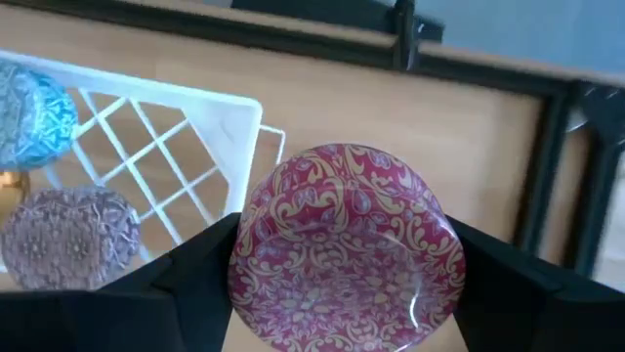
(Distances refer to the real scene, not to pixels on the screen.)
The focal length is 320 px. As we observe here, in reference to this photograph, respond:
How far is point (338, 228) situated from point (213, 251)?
31mm

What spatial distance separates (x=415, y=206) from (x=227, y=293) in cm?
5.5

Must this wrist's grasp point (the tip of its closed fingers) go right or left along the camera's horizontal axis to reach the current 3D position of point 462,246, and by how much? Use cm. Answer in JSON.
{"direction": "right", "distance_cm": 2.9}

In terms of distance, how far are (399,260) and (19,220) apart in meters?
0.201

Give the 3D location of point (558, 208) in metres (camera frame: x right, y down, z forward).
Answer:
(0.257, 0.034, 0.327)

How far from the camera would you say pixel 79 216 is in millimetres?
168

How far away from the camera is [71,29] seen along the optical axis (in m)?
0.359

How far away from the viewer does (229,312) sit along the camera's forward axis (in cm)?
8.9

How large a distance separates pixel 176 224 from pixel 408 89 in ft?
0.980

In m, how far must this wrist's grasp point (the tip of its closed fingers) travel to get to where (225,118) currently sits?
0.127

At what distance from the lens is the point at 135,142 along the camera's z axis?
36.0cm

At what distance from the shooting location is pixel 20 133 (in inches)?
6.68

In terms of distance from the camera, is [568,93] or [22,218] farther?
[568,93]

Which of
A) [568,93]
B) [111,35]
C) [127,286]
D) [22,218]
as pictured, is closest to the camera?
[127,286]

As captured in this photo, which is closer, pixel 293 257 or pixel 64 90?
pixel 293 257

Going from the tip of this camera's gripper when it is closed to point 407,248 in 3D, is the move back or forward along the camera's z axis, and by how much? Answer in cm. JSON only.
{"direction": "back", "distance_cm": 2.8}

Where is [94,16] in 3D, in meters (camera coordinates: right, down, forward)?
(-0.245, -0.180, 0.355)

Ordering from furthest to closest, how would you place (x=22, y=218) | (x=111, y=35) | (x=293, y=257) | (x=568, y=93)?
(x=111, y=35), (x=568, y=93), (x=22, y=218), (x=293, y=257)

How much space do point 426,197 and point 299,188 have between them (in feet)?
0.113

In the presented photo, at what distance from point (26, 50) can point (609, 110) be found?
62.9 cm

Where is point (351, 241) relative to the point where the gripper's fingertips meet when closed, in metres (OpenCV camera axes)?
(-0.001, -0.002, -0.029)

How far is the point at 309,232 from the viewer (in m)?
0.079

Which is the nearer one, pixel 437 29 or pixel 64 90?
pixel 64 90

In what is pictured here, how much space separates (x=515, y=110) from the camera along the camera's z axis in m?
0.336

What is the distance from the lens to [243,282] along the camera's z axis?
0.084m

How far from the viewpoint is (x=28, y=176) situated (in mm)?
209

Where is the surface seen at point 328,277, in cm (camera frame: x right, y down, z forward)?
(0.5, 2.7, 8.4)
